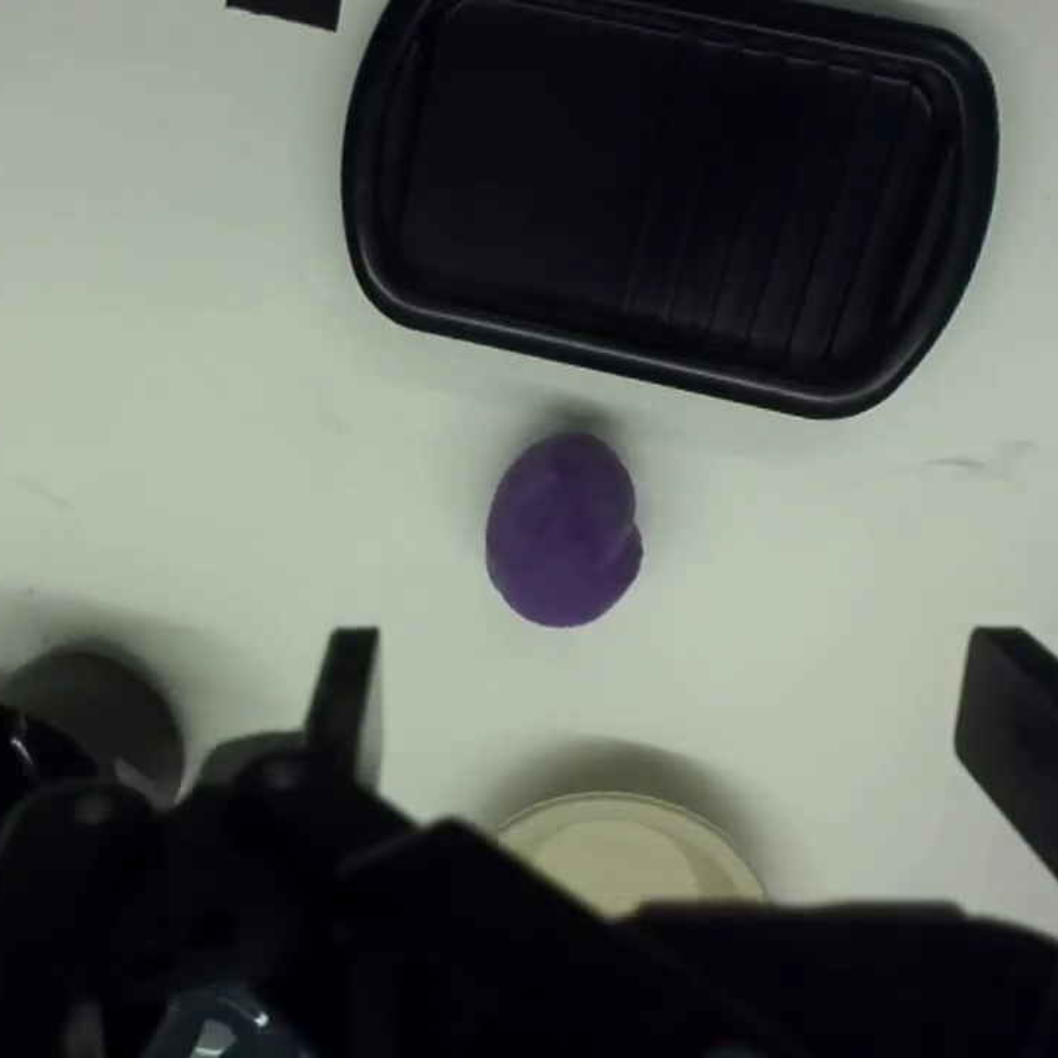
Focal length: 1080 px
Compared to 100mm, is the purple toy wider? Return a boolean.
false
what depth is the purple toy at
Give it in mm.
456mm
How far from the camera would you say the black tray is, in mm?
456mm
